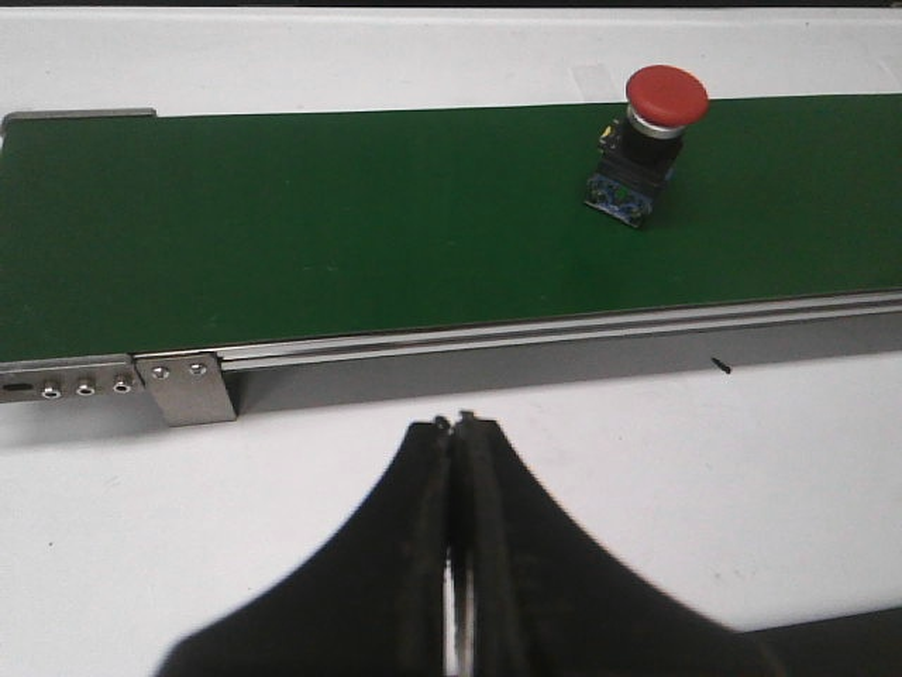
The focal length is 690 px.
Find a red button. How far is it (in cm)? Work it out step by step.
Pixel: (665, 95)
Endpoints: (627, 95), (706, 95)
Apparent size = 706 - 627 = 79 px
Physical size ≈ 3.6 cm
Distance from the camera = focal length * physical size / apparent size = 690 * 3.6 / 79 = 31.4 cm
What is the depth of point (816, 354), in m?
0.419
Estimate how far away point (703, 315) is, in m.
0.347
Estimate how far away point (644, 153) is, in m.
0.329
